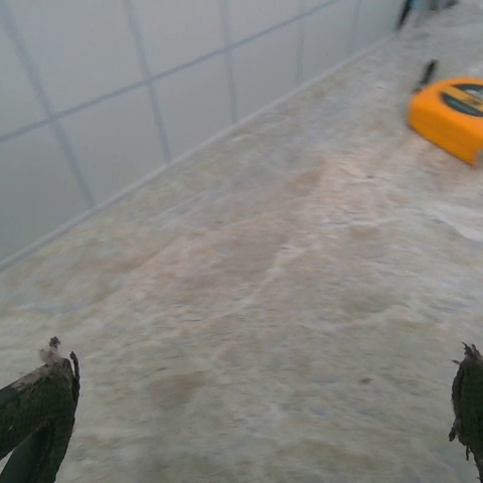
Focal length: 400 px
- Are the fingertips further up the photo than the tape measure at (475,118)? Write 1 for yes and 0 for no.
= 0
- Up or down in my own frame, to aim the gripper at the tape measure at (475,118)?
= up
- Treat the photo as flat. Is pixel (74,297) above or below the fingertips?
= above
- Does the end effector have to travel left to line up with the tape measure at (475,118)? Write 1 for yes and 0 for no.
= 0
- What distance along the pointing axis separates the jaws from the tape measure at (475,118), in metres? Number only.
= 0.153
